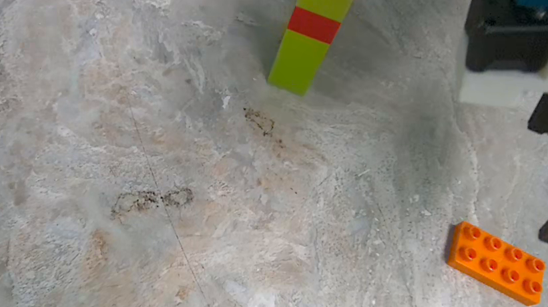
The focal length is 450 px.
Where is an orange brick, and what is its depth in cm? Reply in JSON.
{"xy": [496, 262], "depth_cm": 31.5}
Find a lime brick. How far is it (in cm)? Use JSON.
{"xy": [301, 54], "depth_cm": 32.0}
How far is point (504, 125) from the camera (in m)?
0.372
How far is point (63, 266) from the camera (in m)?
0.283
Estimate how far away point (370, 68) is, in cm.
37.5
